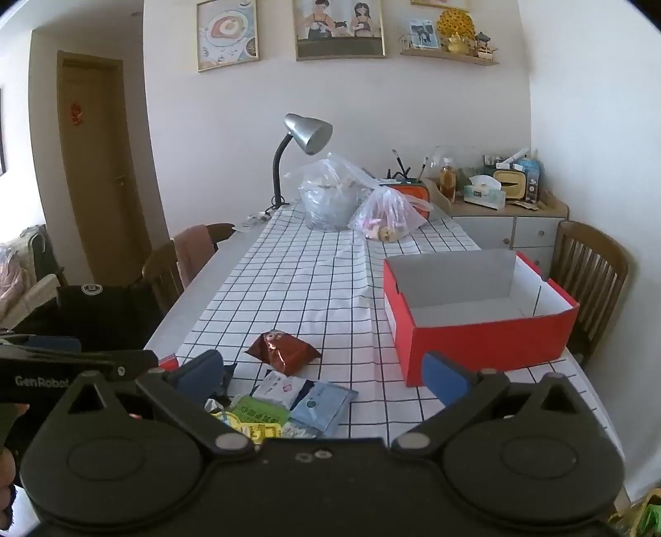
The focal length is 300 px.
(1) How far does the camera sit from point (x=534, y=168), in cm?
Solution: About 108.9 centimetres.
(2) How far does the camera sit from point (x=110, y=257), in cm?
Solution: About 210.2 centimetres.
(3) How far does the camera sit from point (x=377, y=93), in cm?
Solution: About 111.5 centimetres.
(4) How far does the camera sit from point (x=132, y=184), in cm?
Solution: About 235.7 centimetres.
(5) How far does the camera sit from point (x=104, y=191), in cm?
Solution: About 199.2 centimetres.
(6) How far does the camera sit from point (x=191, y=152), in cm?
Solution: About 123.0 centimetres.
